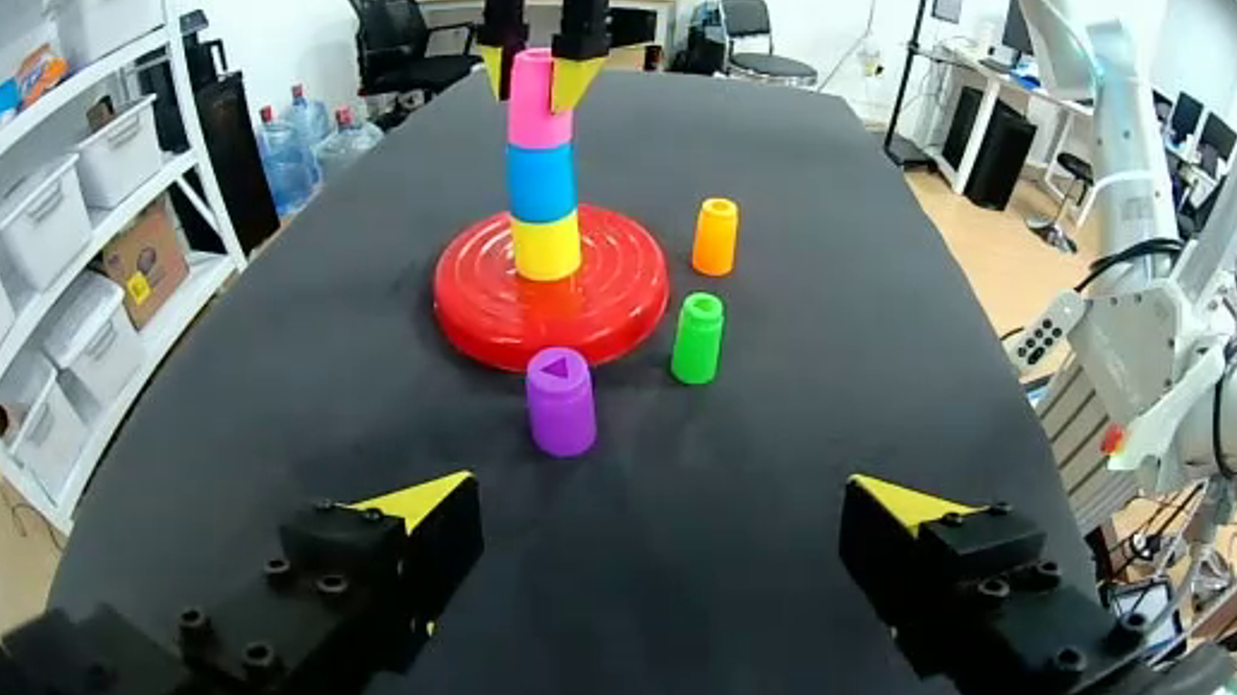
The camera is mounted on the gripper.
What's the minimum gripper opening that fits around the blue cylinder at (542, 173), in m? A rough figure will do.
About 0.04 m.
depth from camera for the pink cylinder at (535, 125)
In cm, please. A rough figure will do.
About 28 cm.
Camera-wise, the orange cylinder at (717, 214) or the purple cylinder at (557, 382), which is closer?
The purple cylinder.
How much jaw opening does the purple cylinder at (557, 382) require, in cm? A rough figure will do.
About 3 cm.
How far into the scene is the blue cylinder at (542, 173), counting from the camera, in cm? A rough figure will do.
About 29 cm.
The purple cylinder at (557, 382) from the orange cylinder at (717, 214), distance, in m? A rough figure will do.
About 0.19 m.
